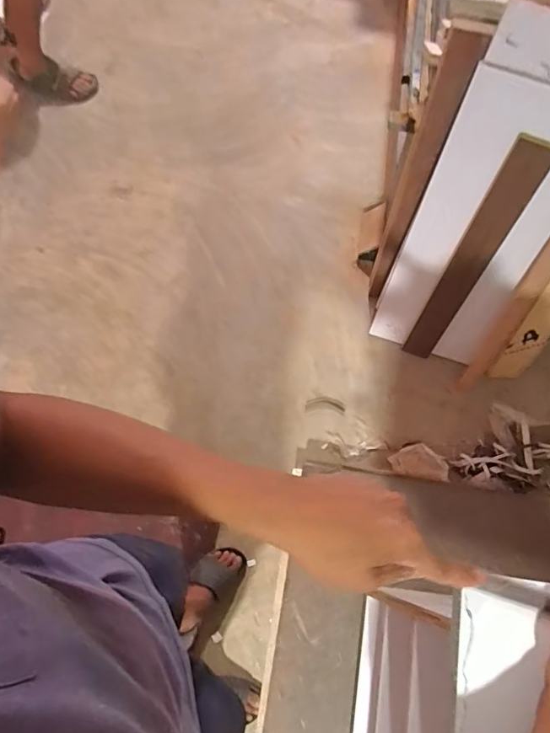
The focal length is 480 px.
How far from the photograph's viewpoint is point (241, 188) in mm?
1751

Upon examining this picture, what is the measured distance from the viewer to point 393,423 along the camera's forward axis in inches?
57.88

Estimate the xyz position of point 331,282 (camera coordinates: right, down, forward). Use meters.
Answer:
(0.195, -0.279, 1.636)

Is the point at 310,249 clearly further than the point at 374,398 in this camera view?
Yes

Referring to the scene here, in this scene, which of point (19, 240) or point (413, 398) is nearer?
point (413, 398)

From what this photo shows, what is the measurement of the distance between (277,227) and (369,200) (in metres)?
0.341

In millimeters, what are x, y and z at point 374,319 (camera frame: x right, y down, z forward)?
(325, -147, 1542)

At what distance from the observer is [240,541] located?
1.339 metres

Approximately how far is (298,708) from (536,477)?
0.936m

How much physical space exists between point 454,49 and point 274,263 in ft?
2.738

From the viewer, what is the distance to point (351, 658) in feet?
3.706

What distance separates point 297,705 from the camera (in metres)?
1.122

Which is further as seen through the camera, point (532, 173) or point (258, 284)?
point (258, 284)

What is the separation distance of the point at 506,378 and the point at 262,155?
1.178 meters

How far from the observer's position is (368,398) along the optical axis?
4.937ft

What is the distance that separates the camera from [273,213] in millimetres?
1730

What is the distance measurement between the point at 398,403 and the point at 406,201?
23.32 inches

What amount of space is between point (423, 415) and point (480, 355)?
9.85 inches

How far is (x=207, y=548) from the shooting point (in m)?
1.281

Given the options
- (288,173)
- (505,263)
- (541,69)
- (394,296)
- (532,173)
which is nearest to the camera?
(541,69)

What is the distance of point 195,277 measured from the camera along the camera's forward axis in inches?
64.82

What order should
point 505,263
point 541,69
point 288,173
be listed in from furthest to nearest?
1. point 288,173
2. point 505,263
3. point 541,69

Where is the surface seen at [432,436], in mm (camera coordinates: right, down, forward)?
(491, 221, 1434)
